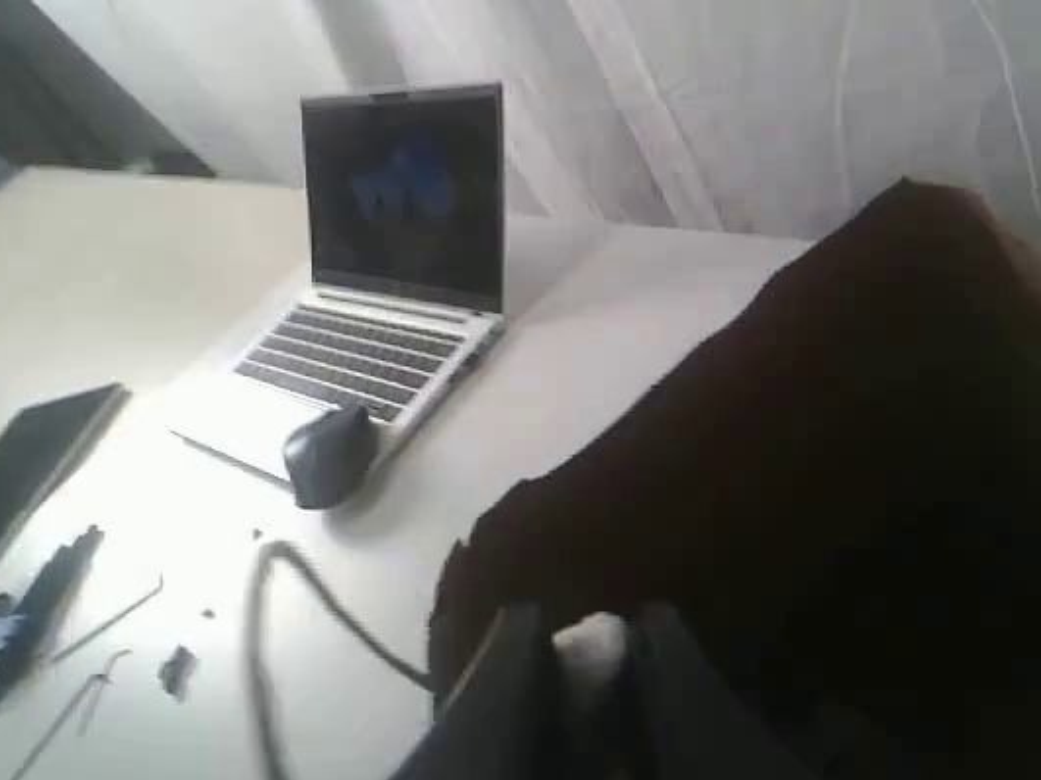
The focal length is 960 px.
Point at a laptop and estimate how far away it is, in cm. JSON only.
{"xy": [387, 257], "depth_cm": 91.4}
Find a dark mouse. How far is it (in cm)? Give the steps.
Pixel: (328, 451)
Edge pixels: (288, 479), (379, 433)
Span in the image = sqrt((379 - 288)^2 + (479 - 433)^2) = 102 px
Actual span ≈ 7.9 cm
Depth = focal length * actual span / span in the image = 960 * 7.9 / 102 = 74.4 cm
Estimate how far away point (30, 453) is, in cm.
100.2
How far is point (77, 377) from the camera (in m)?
1.089
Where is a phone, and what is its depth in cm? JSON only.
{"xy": [24, 461], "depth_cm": 99.7}
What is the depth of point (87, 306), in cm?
123.2
